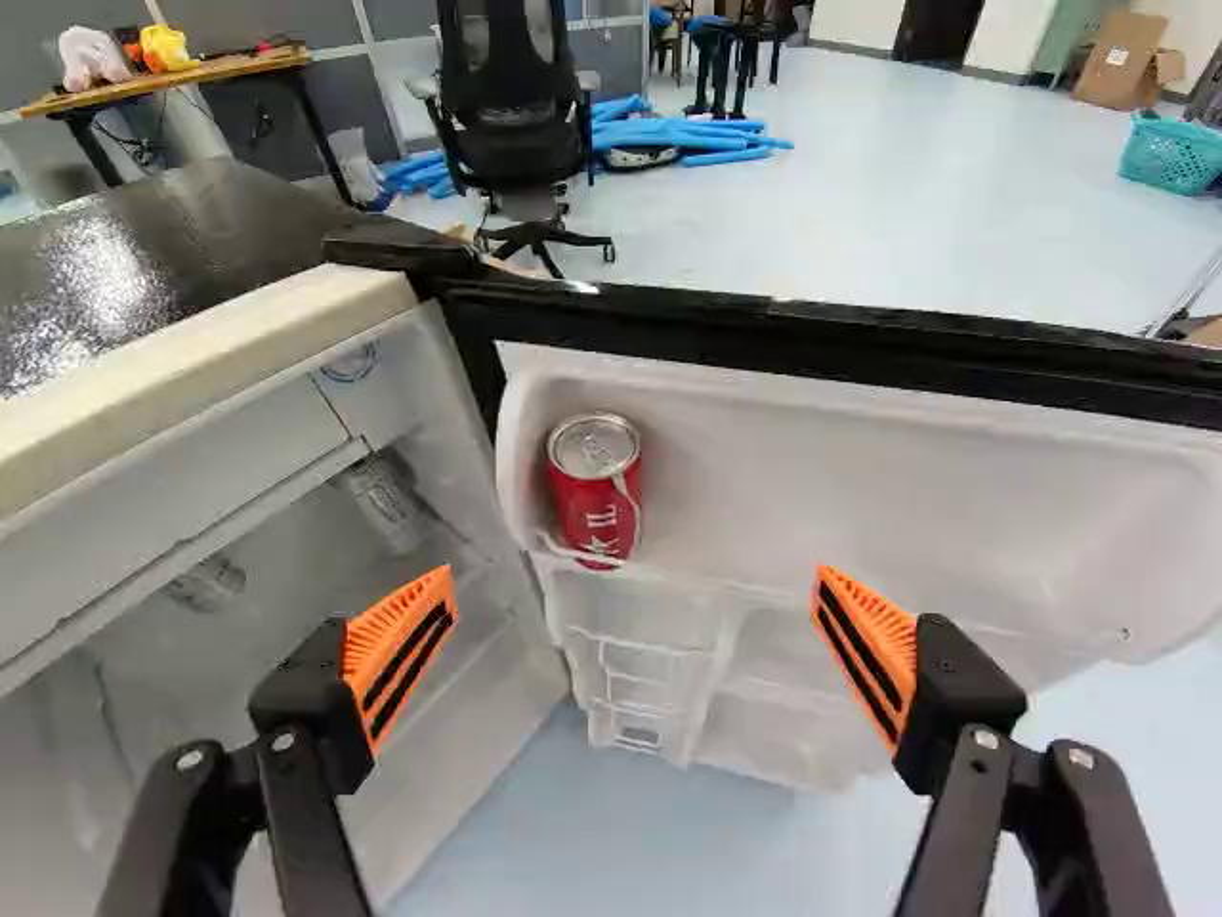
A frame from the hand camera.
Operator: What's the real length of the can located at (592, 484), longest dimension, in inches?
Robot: 4.0 inches.
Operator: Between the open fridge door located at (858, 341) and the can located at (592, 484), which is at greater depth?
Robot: The can.
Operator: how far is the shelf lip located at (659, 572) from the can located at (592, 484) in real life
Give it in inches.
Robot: 3.6 inches.
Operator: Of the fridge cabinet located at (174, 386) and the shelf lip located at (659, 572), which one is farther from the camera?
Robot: The shelf lip.
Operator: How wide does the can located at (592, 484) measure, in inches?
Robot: 2.1 inches.
